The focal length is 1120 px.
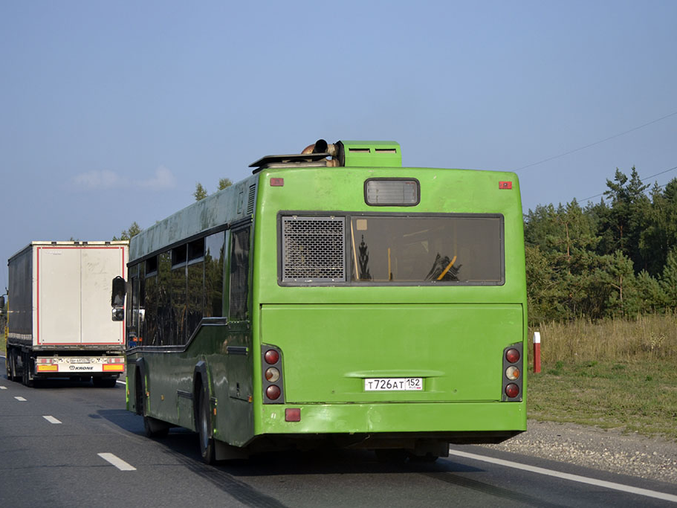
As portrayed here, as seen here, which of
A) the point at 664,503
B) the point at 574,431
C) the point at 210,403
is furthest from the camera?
the point at 574,431

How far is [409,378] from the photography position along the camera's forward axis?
9.96 m

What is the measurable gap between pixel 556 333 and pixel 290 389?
845 inches

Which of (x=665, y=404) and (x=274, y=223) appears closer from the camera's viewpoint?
(x=274, y=223)

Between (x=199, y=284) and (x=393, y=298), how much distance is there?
116 inches

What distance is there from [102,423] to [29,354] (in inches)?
516

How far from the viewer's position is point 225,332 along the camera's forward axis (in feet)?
35.4

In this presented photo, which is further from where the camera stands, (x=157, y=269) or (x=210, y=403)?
(x=157, y=269)

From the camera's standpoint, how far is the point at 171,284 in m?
13.9

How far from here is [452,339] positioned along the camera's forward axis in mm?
10084

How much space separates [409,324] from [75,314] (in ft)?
66.7

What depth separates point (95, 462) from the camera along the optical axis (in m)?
12.4

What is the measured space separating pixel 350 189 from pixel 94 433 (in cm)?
763

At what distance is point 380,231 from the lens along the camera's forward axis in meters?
10.1

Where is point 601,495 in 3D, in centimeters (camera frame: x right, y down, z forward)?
(218, 200, 924)

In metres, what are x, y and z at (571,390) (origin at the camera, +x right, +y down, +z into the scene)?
(4.37, 2.56, 20.91)

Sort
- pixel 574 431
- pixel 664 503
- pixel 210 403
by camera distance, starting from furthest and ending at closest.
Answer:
1. pixel 574 431
2. pixel 210 403
3. pixel 664 503

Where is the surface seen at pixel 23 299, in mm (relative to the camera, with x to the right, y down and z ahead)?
(-8697, 1251, 30951)

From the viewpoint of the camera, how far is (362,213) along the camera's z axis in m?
10.1

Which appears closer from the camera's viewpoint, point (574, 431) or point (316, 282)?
point (316, 282)

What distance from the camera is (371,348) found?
9.96 m

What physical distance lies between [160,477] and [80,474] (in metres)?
0.90

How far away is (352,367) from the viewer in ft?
32.5
